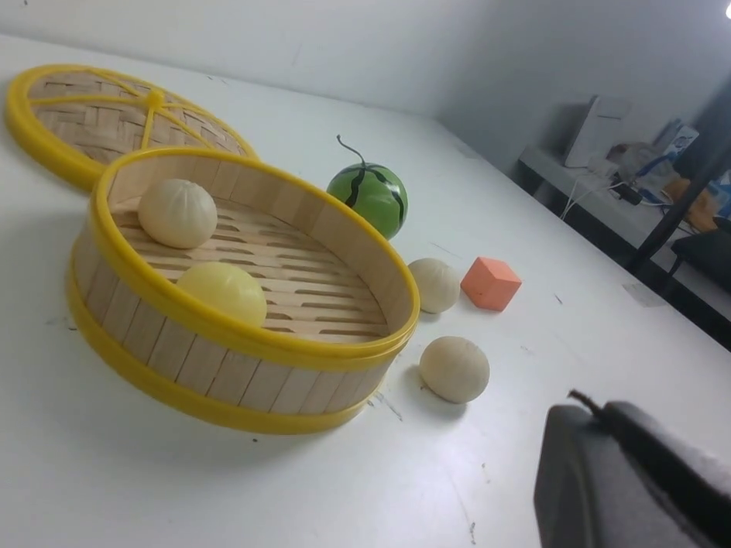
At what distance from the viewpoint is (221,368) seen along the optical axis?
1.215ft

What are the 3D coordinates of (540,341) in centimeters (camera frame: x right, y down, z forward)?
(16.3, 6.4, 66.9)

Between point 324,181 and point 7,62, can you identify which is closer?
point 7,62

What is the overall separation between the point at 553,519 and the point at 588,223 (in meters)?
1.310

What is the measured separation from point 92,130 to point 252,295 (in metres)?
0.235

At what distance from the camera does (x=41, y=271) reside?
0.418m

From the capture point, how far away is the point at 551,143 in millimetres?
1461

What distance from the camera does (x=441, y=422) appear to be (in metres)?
0.486

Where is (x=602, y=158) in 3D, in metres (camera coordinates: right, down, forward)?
(0.488, -0.240, 1.493)

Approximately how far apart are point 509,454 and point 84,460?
0.290 metres

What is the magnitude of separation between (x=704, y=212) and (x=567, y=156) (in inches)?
10.44

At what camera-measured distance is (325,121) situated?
36.30 inches

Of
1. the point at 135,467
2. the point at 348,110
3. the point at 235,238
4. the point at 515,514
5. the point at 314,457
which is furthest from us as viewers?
the point at 348,110

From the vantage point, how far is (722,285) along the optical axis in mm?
1141

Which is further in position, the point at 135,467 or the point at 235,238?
the point at 235,238

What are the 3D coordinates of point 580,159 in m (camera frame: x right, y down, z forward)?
(0.429, -0.229, 1.442)

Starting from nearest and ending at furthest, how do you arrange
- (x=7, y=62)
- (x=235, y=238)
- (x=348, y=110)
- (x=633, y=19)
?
(x=235, y=238) → (x=7, y=62) → (x=348, y=110) → (x=633, y=19)

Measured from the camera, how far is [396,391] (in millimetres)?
489

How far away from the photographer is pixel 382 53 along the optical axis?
3.317 ft

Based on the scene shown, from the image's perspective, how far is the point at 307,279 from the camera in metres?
0.496

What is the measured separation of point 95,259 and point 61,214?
0.116 metres

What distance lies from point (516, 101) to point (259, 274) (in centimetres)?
94.8
